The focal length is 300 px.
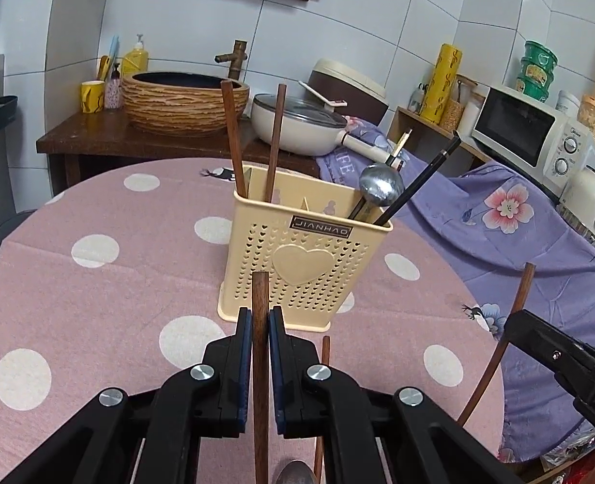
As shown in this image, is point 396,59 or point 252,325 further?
point 396,59

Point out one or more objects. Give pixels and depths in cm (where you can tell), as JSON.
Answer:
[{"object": "brown chopstick", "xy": [260, 358], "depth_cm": 11.7}, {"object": "microwave", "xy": [523, 130]}, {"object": "metal spoon", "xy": [380, 191], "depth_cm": 28.4}, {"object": "woven basin", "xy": [185, 105], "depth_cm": 63.3}, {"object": "pink dotted table", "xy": [93, 315], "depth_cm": 25.5}, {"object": "pan", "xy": [300, 123], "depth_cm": 72.0}]

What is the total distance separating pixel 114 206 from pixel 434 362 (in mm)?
527

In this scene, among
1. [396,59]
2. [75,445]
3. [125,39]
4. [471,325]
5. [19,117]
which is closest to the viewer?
[75,445]

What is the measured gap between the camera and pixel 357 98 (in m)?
0.913

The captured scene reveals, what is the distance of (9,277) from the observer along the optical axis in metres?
0.233

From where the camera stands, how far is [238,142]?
0.206 meters

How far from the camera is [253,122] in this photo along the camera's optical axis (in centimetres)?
78.4

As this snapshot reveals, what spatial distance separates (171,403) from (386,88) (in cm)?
137.5

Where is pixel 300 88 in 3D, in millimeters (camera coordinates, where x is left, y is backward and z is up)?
(-25, -1081, 611)

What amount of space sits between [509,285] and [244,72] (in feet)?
3.643

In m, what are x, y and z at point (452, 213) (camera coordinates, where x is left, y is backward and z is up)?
(-0.451, -0.775, 0.078)

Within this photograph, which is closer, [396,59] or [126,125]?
[126,125]

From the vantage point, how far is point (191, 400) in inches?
2.60

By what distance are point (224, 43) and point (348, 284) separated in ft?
3.358

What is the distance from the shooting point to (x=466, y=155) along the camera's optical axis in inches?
40.36

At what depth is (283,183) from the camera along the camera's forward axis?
29.1 cm

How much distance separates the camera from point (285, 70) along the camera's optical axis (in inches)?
40.18
